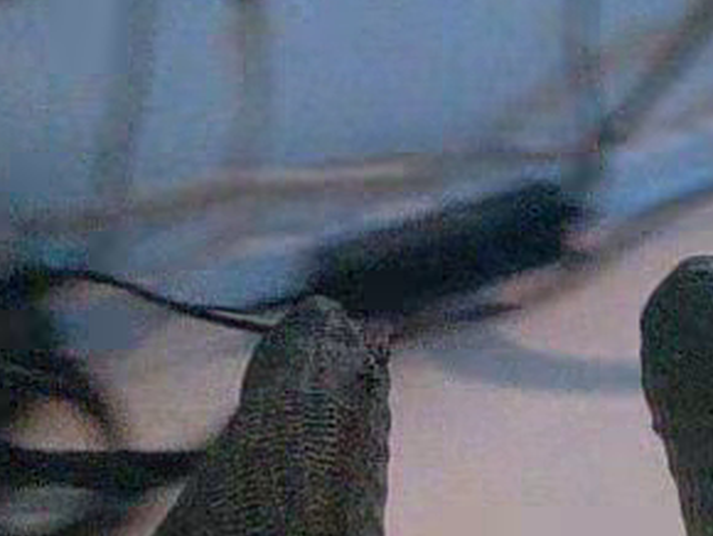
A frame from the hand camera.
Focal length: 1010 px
**What distance is the spot at pixel 104,183 from the camera at? I need it in centimeters. Round it. Tell me briefly.**
Somewhere near 53cm.

**Please report the distance between the lens and the spot at pixel 45,279. I need it in centimeters. Round it. Tell me briefly.**
52cm from the camera.

**Please give distance of the spot at pixel 463,254 from the spot at pixel 495,394. I need it in centimeters. Round it. Tell me briefly.**
About 12cm, straight-line.

**If I'm looking through this camera, how far away is the spot at pixel 55,382? I need it in centimeters. Round it. Answer in a sentence.**
The depth is 39cm.

**Compute the depth of the spot at pixel 495,394 in camera coordinates. I need it in centimeters. Round it. Answer in a sentence.**
The camera is 36cm from the spot at pixel 495,394.

**In the actual world, the spot at pixel 89,1 is how far from the spot at pixel 45,279? I need it in centimeters. Round it. Answer in a sentence.**
I'd say 14cm.

